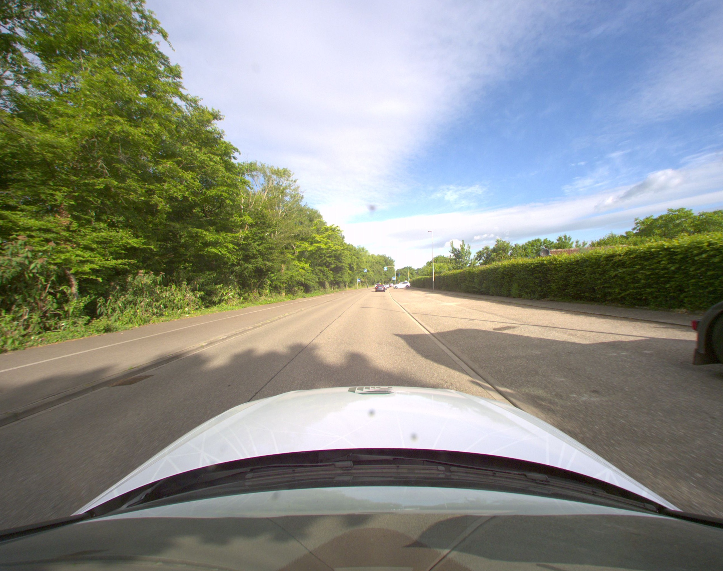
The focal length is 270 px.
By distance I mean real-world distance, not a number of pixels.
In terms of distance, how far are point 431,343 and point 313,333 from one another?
395cm

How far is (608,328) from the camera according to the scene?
22.2ft

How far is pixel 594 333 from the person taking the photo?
641cm

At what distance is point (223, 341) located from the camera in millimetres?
8789

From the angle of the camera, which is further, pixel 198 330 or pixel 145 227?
pixel 145 227

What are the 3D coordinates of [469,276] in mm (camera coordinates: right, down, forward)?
(9433, -639, 24916)

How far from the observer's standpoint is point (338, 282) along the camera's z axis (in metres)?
60.4

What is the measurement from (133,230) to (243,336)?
27.1 ft

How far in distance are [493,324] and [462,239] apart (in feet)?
97.7

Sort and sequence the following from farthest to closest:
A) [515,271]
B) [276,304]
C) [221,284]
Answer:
[276,304] → [221,284] → [515,271]

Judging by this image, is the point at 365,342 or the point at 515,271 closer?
the point at 365,342

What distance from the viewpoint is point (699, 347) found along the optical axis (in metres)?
3.73

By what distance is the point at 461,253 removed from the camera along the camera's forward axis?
35.8m

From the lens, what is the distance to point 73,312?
29.6 feet

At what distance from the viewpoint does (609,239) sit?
846 inches

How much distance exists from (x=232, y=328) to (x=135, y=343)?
314cm

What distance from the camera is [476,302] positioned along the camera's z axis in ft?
51.8

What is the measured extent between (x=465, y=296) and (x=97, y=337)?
2107cm

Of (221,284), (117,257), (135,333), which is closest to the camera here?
(135,333)

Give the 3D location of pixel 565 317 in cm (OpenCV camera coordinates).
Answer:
(646, 106, 879)

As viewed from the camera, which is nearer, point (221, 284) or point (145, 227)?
point (145, 227)

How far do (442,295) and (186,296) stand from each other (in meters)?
20.3

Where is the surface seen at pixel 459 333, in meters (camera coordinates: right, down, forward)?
(2.72, 1.41, 7.87)
